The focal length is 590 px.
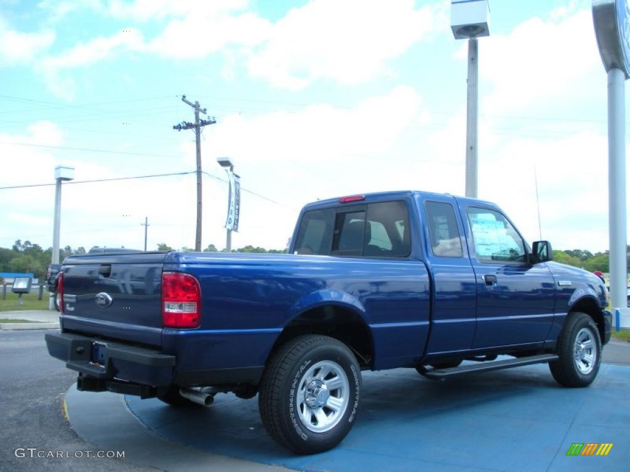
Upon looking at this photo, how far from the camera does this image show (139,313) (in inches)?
157

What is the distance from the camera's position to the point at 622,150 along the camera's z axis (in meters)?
14.5

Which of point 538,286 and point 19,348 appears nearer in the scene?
point 538,286

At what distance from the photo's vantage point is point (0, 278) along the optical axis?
63.2 metres

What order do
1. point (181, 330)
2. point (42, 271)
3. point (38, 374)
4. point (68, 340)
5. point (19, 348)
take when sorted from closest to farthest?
point (181, 330) → point (68, 340) → point (38, 374) → point (19, 348) → point (42, 271)

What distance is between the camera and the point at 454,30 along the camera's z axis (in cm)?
1405

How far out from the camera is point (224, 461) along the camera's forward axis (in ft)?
13.8

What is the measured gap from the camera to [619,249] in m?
14.3

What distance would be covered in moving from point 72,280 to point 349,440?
2.59 metres

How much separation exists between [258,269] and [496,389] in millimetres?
3937

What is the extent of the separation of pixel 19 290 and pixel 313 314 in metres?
20.2

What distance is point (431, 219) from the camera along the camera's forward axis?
220 inches

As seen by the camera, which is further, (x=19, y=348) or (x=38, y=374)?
(x=19, y=348)

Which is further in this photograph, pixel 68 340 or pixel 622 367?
pixel 622 367

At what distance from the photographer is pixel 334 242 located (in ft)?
20.0

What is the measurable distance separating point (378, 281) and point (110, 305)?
2.07m

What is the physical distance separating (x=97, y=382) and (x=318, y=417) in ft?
5.33

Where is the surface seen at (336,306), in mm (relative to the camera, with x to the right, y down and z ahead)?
(167, 537, 4488)

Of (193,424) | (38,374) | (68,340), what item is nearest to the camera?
(68,340)

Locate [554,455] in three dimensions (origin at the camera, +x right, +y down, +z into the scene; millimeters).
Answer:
(1751, 1607, 4312)

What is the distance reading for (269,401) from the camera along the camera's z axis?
4074mm

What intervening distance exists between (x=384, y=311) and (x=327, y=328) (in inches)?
19.9

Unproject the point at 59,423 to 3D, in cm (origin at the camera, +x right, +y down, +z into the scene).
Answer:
(-230, 169, 530)
